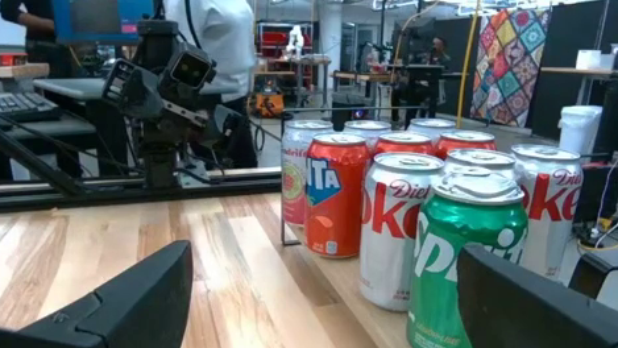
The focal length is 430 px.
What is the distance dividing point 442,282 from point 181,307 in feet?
0.74

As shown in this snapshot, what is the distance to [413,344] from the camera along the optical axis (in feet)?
1.02

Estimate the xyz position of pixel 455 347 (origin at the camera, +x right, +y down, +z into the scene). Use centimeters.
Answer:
(9.9, 11.8, 28.5)

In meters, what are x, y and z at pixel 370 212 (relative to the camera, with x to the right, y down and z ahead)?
(0.051, 0.032, 0.351)

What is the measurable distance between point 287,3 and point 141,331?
542.5cm

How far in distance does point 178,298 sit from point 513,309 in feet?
0.22

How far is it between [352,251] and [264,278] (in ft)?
0.38

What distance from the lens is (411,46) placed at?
4400 mm

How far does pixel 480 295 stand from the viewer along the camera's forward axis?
0.311 feet

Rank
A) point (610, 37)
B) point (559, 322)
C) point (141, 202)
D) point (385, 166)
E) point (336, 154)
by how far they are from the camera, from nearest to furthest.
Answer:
1. point (559, 322)
2. point (385, 166)
3. point (336, 154)
4. point (141, 202)
5. point (610, 37)

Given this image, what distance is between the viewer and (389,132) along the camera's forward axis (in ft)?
1.58

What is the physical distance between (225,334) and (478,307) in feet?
1.10

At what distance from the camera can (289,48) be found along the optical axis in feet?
16.54

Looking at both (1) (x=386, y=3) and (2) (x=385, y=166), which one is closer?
(2) (x=385, y=166)

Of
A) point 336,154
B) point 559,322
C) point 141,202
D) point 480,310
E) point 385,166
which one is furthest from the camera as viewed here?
point 141,202

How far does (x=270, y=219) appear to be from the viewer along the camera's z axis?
0.63 meters

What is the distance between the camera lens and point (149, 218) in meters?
0.65

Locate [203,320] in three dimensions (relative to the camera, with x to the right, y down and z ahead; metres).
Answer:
(-0.104, 0.144, 0.405)

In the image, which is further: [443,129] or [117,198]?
[117,198]

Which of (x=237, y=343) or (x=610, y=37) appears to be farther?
(x=610, y=37)

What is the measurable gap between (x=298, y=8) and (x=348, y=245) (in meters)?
5.12

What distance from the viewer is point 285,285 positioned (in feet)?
1.55

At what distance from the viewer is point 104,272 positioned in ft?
1.66
